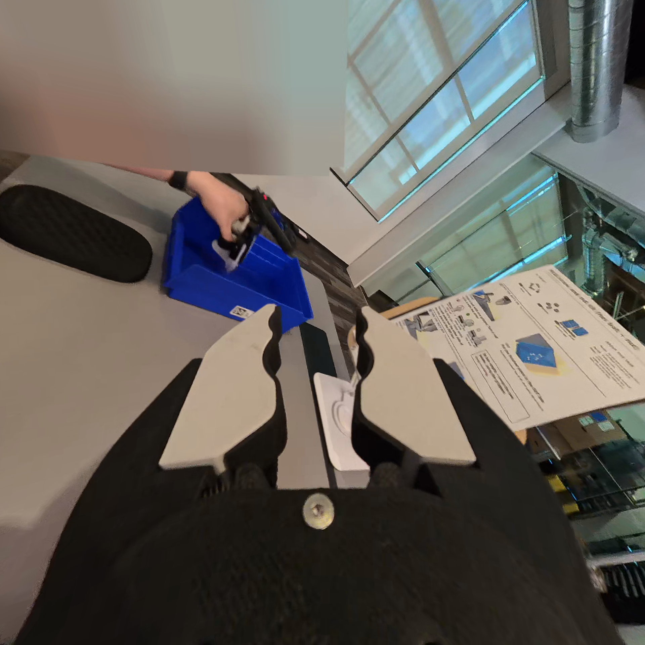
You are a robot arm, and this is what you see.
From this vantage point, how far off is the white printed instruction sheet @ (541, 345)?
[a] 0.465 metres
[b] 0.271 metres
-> a
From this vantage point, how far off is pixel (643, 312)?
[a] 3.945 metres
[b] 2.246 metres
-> a
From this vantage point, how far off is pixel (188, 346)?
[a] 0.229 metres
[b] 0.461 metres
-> b
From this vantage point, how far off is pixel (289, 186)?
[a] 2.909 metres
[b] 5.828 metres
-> a
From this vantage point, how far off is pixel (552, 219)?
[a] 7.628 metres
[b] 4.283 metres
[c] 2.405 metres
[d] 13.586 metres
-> b
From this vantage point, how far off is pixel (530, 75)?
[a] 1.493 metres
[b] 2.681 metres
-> b
